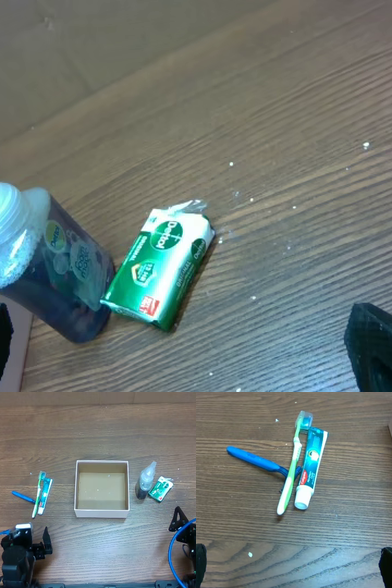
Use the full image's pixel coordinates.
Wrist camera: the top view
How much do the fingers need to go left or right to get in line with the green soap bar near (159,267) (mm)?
left 11 mm

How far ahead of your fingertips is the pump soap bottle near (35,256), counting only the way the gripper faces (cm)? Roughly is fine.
11 cm

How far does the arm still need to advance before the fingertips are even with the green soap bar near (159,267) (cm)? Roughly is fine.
14 cm

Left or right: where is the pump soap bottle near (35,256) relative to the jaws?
left

